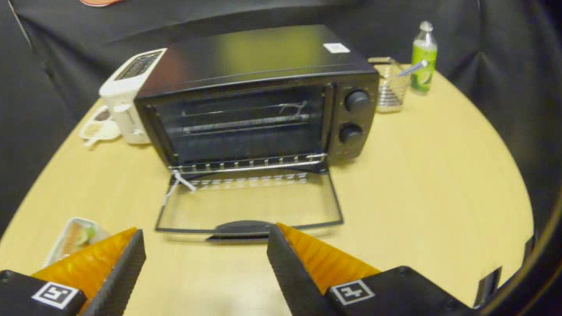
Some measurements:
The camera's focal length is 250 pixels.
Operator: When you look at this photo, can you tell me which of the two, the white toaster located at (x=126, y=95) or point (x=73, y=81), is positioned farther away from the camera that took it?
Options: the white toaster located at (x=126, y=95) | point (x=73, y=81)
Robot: point (x=73, y=81)
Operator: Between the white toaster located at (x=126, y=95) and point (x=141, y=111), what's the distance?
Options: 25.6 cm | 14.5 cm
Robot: 14.5 cm
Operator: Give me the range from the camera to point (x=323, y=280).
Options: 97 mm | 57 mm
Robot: 97 mm
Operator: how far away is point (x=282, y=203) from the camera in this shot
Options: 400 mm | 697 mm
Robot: 400 mm
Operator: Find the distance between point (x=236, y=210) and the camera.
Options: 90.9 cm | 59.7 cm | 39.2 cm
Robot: 39.2 cm
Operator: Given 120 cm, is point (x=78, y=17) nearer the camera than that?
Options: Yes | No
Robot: Yes
